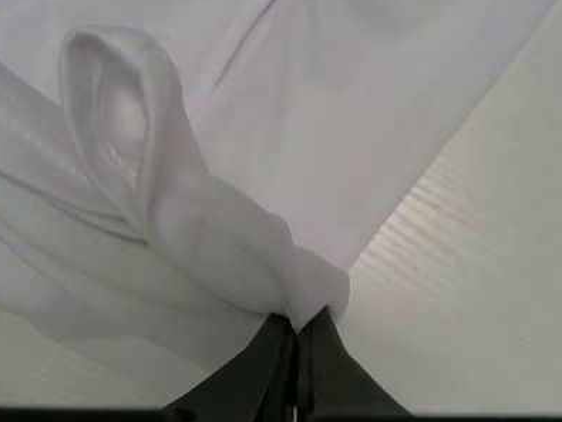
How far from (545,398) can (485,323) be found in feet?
0.16

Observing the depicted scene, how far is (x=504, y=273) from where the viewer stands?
9.99 inches

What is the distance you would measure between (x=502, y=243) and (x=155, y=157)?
0.17 meters

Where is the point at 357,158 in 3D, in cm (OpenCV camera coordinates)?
(3.5, -2.4, 25.5)

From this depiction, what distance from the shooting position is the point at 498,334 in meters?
0.25

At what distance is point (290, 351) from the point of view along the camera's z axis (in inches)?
4.13

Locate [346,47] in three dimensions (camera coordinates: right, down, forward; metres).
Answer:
(0.030, -0.074, 0.256)

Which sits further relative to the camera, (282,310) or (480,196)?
(480,196)

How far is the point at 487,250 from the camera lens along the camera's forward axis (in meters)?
0.25

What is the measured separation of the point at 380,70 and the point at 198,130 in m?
0.09

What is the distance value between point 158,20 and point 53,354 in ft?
0.51

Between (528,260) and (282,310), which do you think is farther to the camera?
(528,260)

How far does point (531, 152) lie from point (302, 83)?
0.367 ft

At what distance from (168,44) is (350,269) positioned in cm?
12.9

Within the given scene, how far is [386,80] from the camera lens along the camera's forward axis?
0.26m

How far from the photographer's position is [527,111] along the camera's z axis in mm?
256

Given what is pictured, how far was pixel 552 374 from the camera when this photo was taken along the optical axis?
252mm

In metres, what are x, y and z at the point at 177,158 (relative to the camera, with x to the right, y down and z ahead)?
(-0.027, -0.014, 0.151)

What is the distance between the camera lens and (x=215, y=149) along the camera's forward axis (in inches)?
10.03

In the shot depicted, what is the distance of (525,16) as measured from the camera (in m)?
0.26
